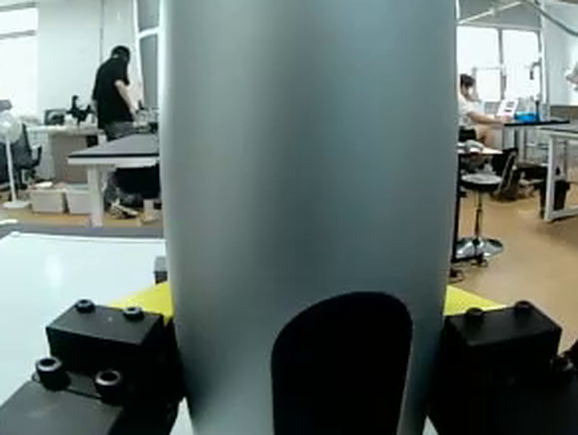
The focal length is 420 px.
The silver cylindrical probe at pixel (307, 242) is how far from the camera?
68 millimeters
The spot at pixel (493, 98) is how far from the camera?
4501 millimeters
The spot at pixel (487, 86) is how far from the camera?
4468 millimeters
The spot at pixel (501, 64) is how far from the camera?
4388 millimeters
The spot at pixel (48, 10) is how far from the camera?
4486 millimeters
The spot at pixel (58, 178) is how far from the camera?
3856 millimeters
